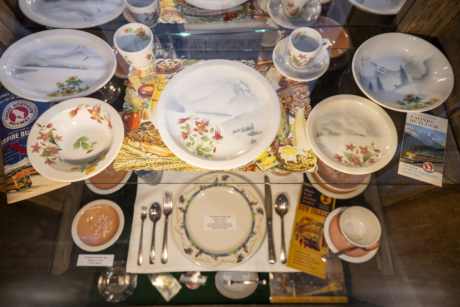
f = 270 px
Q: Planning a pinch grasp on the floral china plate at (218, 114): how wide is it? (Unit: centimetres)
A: approx. 24.9 centimetres
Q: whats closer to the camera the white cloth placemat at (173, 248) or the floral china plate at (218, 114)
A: the floral china plate
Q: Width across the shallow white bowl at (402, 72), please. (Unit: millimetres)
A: approx. 220 millimetres
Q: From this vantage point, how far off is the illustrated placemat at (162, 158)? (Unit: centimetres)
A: approx. 53.4 centimetres
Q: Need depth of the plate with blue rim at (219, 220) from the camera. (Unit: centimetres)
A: approx. 69.1 centimetres
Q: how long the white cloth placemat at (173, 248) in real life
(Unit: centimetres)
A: approx. 43.2 centimetres
